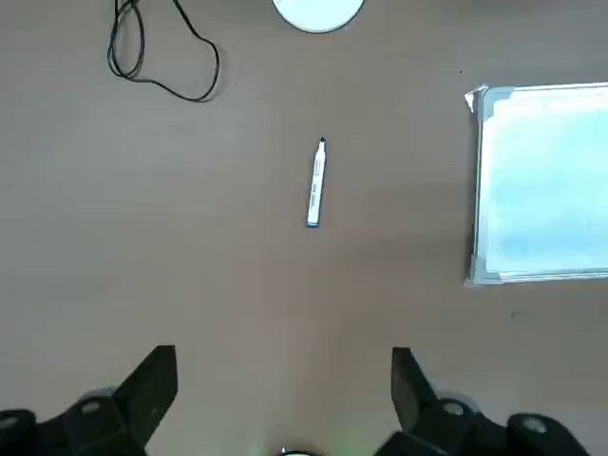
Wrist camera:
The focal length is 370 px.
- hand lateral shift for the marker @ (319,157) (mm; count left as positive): -22
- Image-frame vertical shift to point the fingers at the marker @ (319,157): up
